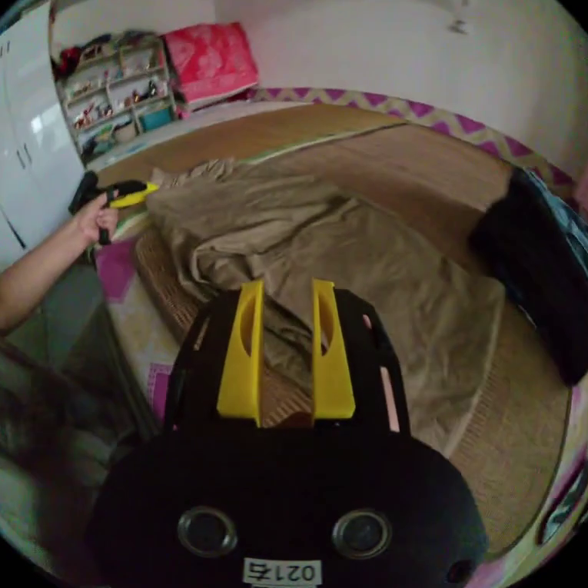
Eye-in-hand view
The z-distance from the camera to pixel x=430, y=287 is 0.37 metres.
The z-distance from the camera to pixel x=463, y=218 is 0.53 metres.
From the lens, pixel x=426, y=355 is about 0.30 metres away.
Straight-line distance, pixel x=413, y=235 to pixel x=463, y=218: 0.29 metres.
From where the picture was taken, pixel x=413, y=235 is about 0.44 metres away.
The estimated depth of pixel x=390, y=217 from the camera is 0.46 metres.
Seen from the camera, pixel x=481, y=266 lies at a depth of 0.41 metres.
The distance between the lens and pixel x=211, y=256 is 0.40 metres.
